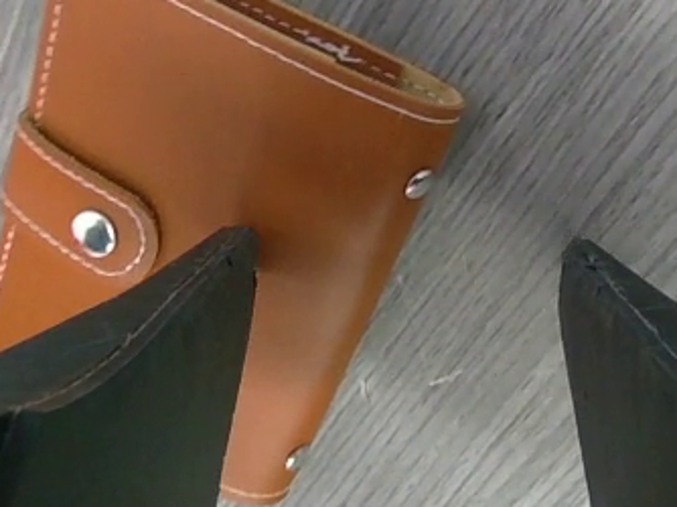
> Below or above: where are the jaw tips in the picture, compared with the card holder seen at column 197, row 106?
The jaw tips appear below the card holder seen at column 197, row 106 in the picture.
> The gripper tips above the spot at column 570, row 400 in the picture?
Yes.
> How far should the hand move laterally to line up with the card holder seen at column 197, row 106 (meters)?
0.038 m left, more or less.
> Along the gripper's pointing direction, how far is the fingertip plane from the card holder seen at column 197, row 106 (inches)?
0.8 in.
